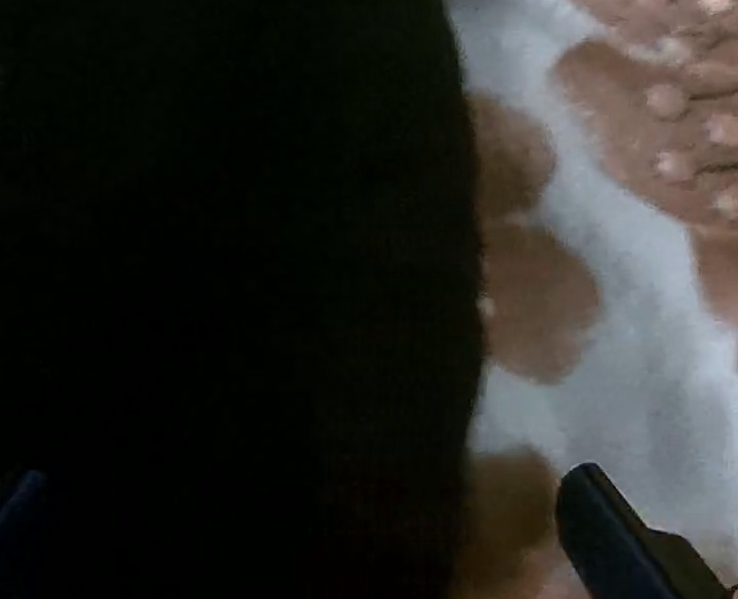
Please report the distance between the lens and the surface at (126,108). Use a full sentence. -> Looking through the camera, the surface at (126,108) is about 12.8cm away.
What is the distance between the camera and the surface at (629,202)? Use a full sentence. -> The range from the camera to the surface at (629,202) is 12.8cm.
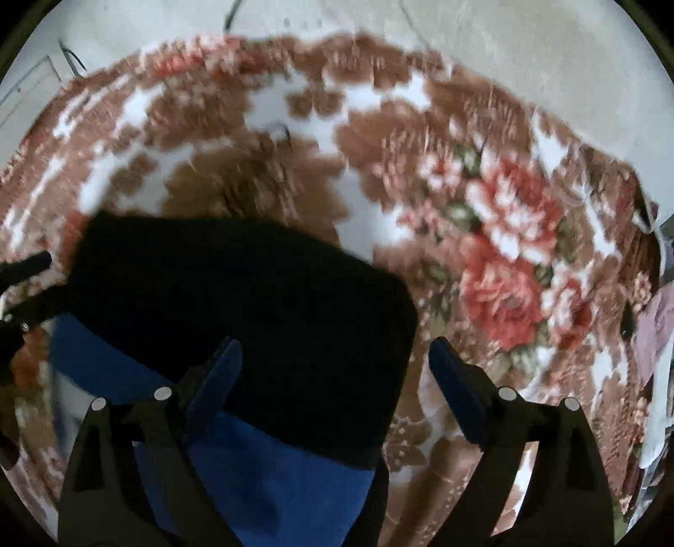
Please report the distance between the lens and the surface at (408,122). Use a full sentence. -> Looking through the camera, the surface at (408,122) is about 29.5cm away.
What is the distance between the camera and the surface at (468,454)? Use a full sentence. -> The range from the camera to the surface at (468,454) is 16.5cm.
